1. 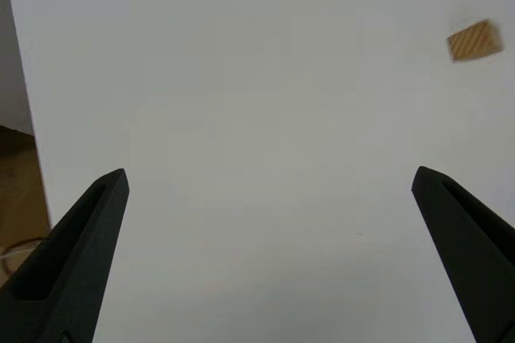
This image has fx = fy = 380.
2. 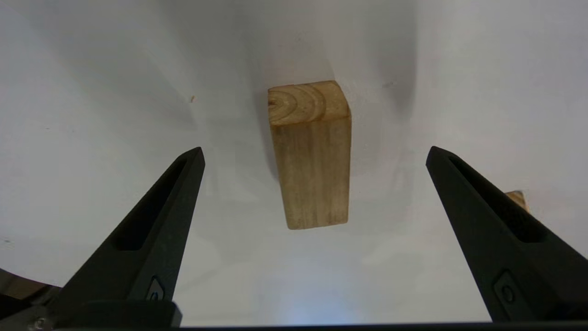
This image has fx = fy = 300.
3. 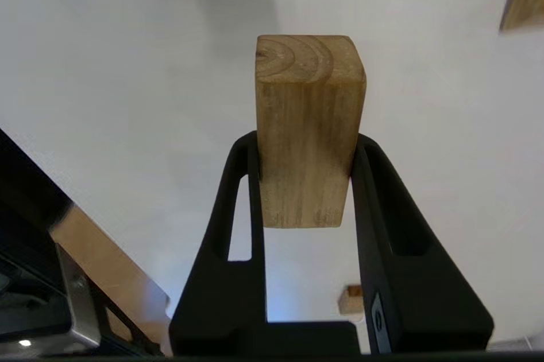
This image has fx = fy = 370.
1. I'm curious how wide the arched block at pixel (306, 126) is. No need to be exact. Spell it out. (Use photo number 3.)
three centimetres
